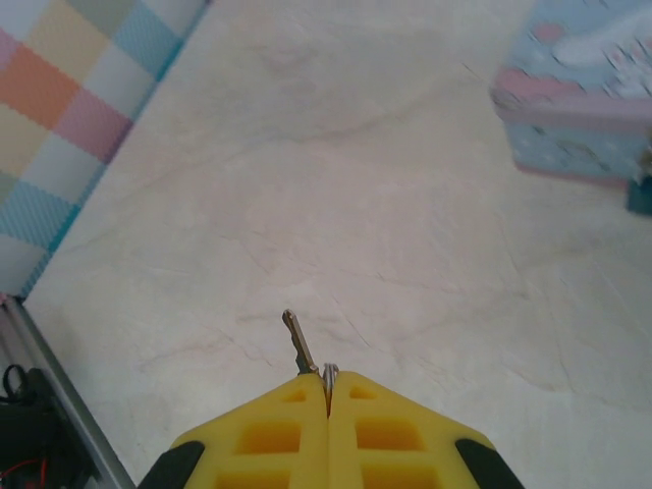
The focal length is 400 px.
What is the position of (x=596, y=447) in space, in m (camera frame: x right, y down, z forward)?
(0.138, 0.101, 0.199)

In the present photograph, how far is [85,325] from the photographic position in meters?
0.489

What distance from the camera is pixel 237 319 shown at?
0.360 meters

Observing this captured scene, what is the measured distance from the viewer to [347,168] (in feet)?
1.184

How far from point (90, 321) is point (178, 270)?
0.155 metres

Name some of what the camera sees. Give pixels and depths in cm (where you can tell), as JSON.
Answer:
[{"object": "key", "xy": [297, 341]}, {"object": "padlock", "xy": [642, 193], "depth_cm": 21.3}]

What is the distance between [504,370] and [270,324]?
18.4 centimetres

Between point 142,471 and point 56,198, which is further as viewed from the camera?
point 56,198

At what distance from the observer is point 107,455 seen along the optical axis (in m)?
0.379

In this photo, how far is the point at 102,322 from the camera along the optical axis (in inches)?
18.61

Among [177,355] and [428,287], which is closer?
[428,287]

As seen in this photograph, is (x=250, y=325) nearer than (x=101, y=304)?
Yes

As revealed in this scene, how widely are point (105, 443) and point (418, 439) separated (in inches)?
16.81

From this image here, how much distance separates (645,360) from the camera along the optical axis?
7.96 inches

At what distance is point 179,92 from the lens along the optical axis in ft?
1.979

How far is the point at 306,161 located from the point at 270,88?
14.2cm

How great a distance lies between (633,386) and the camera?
200mm

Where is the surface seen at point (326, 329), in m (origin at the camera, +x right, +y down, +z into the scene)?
(0.004, 0.064, 0.308)
